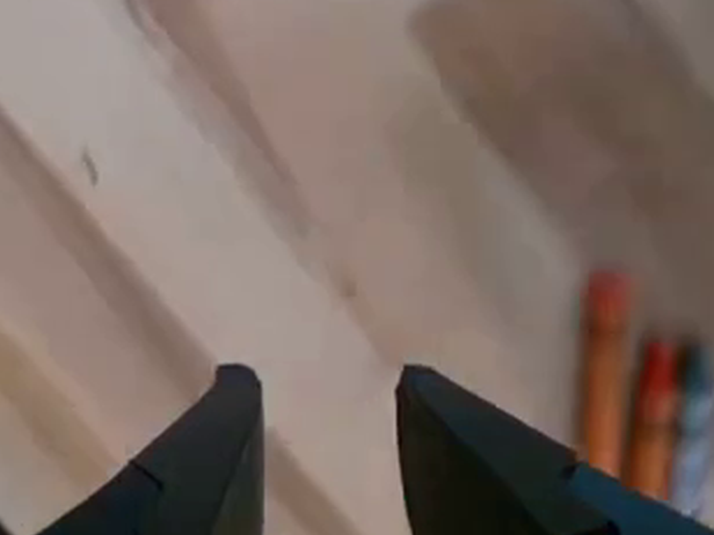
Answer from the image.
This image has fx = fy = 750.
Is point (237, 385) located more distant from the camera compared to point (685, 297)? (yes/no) no
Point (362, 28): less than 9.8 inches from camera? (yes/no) yes
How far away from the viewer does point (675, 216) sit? About 6.9 inches.
